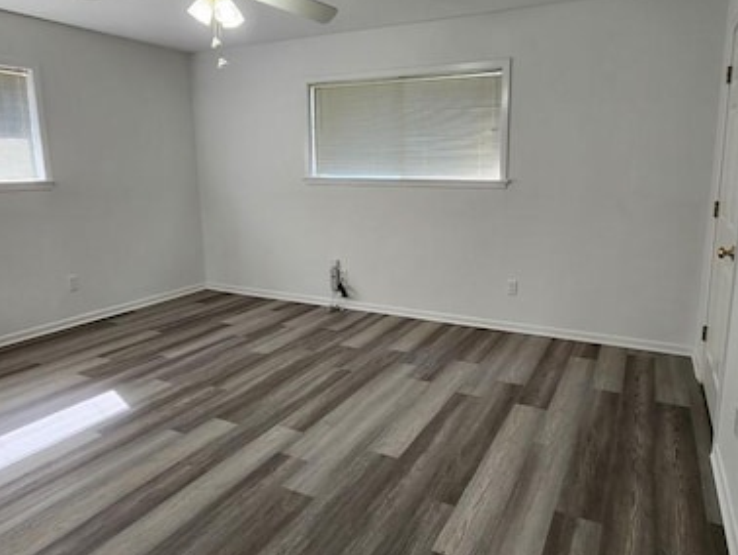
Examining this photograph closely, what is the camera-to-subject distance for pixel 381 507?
2.02 metres

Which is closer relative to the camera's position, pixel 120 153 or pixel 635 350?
pixel 635 350

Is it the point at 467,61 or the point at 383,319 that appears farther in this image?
the point at 383,319

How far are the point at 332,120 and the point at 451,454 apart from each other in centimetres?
311

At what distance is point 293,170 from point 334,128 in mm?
574

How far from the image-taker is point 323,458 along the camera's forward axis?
7.76 ft

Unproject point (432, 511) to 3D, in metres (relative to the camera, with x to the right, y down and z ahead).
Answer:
(0.26, 0.91, 1.99)

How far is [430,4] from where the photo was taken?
332 cm

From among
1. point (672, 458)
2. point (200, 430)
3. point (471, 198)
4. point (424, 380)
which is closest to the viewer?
point (672, 458)

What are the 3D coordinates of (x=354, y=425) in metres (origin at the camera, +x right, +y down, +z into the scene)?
(-0.06, 0.76, 2.64)

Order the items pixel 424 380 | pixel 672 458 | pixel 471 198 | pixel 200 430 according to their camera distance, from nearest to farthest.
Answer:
1. pixel 672 458
2. pixel 200 430
3. pixel 424 380
4. pixel 471 198

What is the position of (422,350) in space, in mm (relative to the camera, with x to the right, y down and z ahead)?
(405, 522, 3601)

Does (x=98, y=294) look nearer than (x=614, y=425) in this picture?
No

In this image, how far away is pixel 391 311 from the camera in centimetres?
443

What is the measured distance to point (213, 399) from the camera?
297cm

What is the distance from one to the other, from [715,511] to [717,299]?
119 centimetres

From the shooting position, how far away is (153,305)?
194 inches

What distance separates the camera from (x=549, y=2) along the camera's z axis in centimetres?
326

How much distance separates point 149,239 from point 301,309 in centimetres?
164

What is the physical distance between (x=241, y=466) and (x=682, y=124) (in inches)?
129

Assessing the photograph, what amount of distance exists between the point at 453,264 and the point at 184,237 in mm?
2862

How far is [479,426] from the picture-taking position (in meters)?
2.56

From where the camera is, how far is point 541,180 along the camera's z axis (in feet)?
11.7
